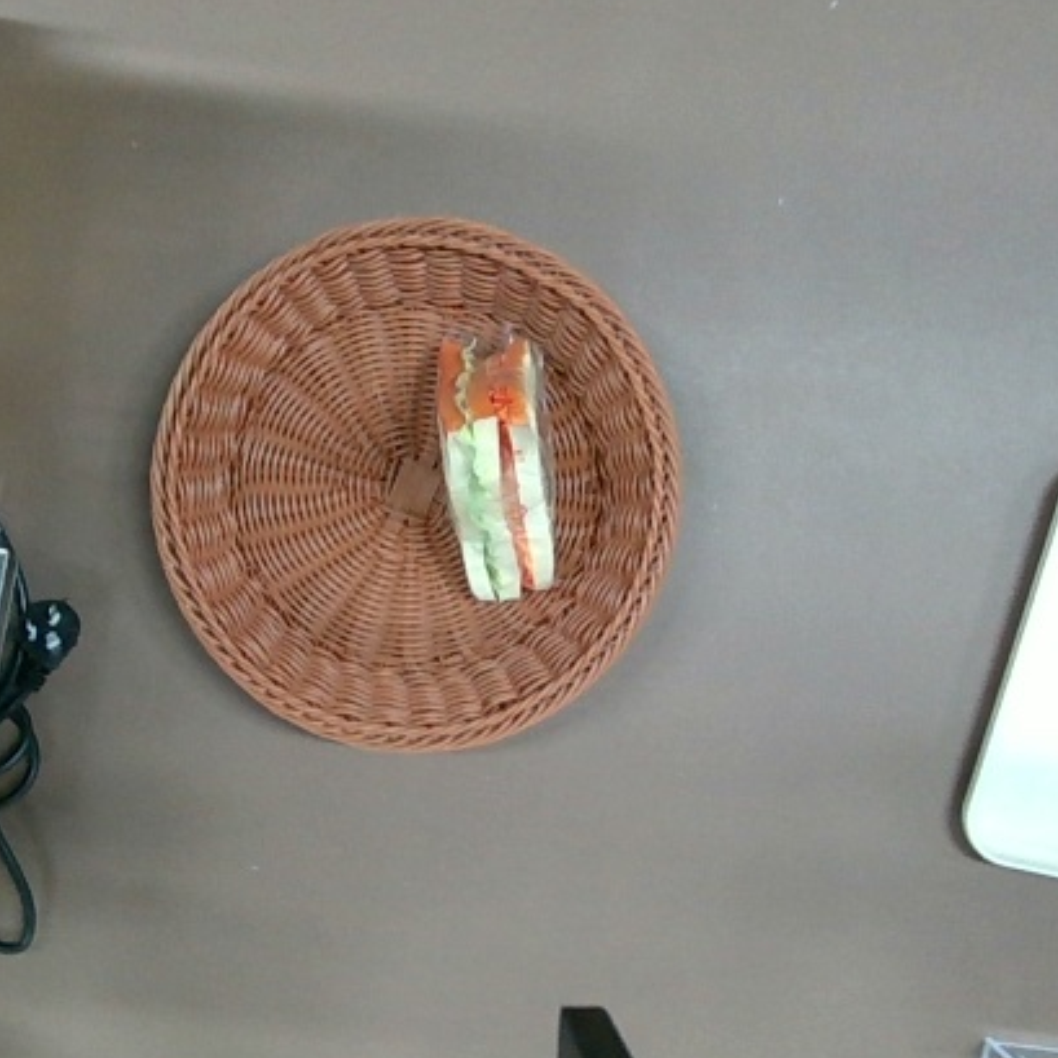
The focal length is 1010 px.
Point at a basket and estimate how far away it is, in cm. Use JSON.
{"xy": [303, 508], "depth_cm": 58.7}
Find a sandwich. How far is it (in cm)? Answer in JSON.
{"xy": [497, 469], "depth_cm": 49.2}
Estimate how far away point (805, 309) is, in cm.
59.2
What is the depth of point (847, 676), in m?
0.62
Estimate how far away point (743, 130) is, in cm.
57.8
